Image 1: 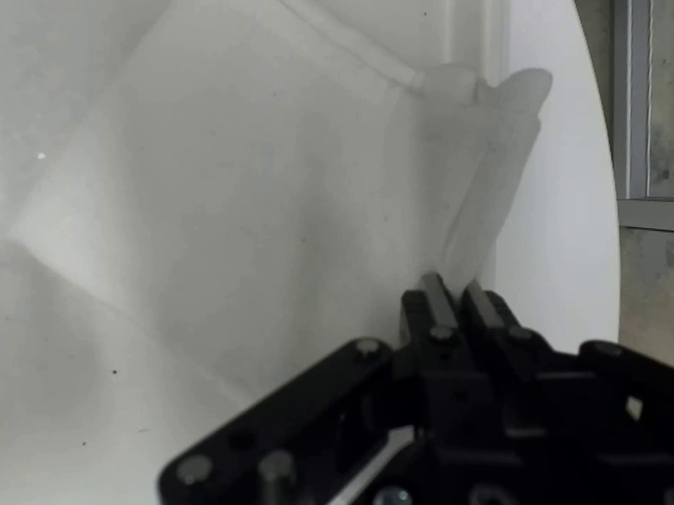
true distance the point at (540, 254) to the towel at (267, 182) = 16.1 centimetres.
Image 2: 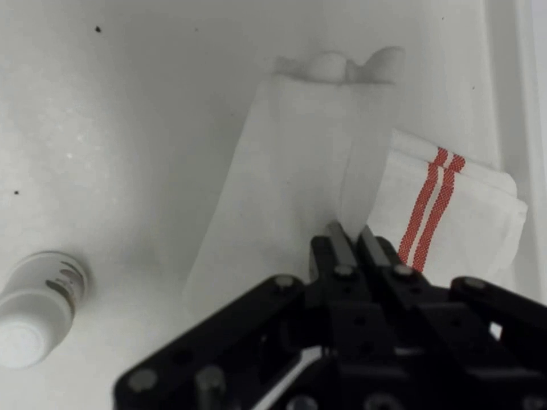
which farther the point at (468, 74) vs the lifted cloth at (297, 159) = The point at (468, 74).
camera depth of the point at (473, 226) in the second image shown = 31.3 centimetres.
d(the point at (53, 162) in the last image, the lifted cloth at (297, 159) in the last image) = 15.5 centimetres.
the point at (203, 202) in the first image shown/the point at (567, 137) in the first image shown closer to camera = The point at (203, 202) in the first image shown.
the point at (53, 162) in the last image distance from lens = 24.9 centimetres.
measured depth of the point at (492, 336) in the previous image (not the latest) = 12.9 centimetres.
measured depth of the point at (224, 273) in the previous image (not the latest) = 24.9 centimetres.
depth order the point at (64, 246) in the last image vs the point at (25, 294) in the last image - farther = The point at (64, 246) in the last image.
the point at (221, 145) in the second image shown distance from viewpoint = 26.9 centimetres.
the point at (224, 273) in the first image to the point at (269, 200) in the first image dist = 4.1 centimetres.
